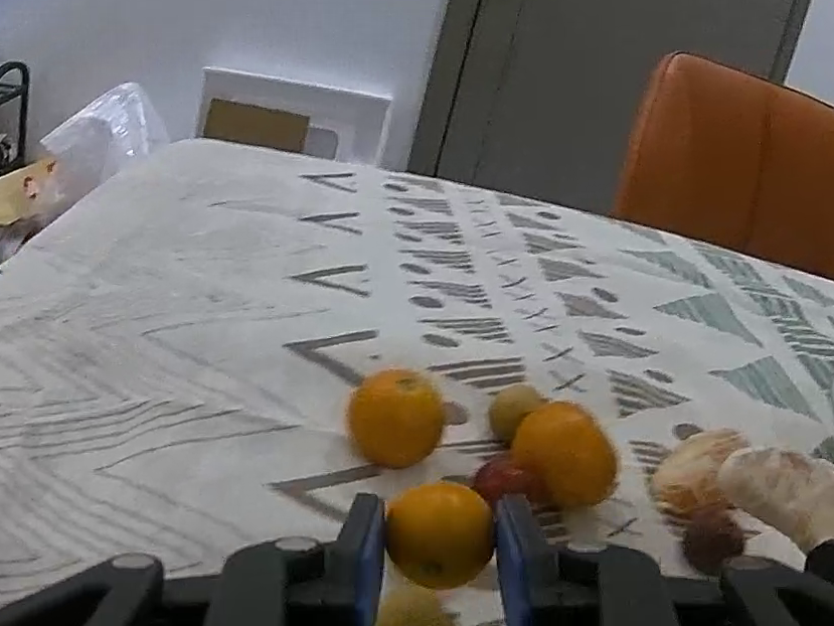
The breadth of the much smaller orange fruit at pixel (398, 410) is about 0.037 metres.
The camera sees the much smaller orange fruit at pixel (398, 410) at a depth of 0.277 metres.
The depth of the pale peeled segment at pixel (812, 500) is 0.207 metres.
